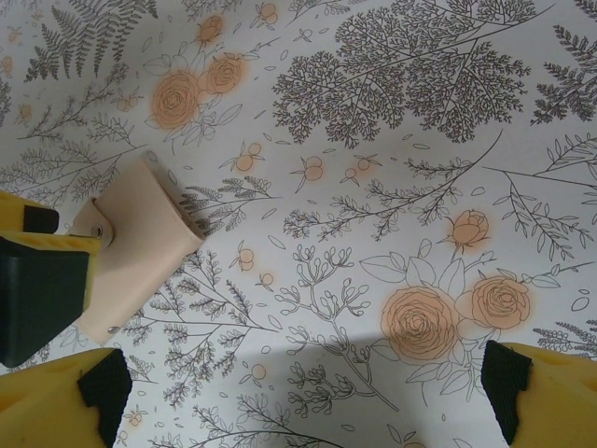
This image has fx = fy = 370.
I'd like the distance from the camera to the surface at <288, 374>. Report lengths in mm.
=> Estimated at 210 millimeters.
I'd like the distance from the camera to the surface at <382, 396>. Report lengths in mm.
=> Estimated at 193 millimeters.
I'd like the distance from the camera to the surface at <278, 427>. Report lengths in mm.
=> Estimated at 208 millimeters.
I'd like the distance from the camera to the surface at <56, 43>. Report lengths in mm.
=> Estimated at 309 millimeters.
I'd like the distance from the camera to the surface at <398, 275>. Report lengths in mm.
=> Estimated at 199 millimeters.
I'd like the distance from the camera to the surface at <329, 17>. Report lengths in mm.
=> Estimated at 232 millimeters.
